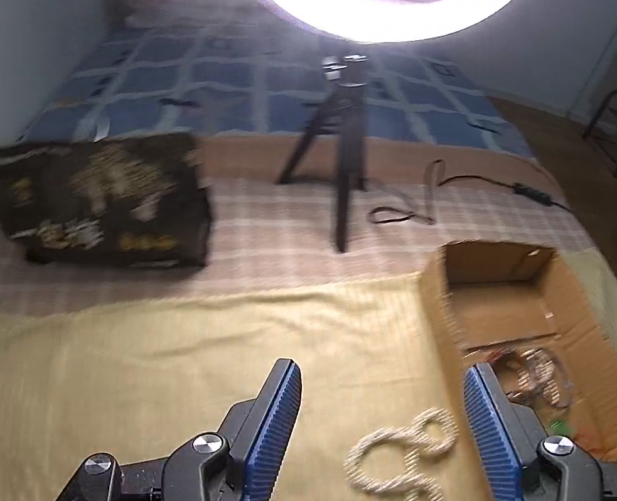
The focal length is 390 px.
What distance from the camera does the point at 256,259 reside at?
39.7 cm

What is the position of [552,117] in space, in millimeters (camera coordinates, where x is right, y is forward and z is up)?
(1297, 1725, 763)

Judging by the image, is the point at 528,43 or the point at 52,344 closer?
the point at 52,344

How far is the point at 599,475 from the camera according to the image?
0.171 ft

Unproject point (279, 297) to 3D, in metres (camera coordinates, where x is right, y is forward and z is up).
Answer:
(-0.027, 0.361, -0.044)

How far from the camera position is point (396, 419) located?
29.7 centimetres

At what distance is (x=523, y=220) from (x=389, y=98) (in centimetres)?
38.4

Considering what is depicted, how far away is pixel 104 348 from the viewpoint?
0.30m

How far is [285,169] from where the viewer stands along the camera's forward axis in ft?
1.53

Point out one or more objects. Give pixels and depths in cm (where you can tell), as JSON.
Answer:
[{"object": "bed", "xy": [65, 377], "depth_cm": 28.0}, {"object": "pearl necklace", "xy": [407, 463]}]

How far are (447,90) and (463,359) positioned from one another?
760 mm

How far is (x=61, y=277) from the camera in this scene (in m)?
0.35

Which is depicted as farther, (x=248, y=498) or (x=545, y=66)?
(x=545, y=66)

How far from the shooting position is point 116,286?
351 mm

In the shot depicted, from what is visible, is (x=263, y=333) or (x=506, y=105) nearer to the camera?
(x=263, y=333)

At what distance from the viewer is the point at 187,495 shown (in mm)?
61

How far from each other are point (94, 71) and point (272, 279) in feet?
2.32

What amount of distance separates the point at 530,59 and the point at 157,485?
210.7cm
